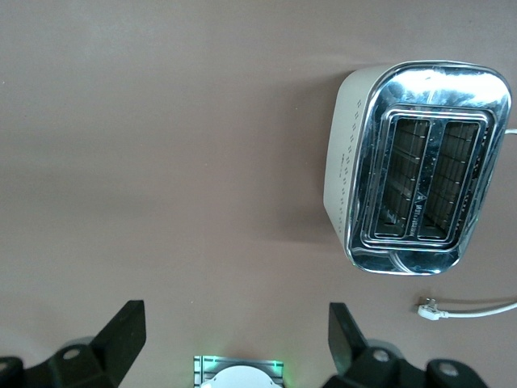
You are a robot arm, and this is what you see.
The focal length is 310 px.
The distance from the fingertips to the toaster at pixel (x=417, y=131) is 288 millimeters.
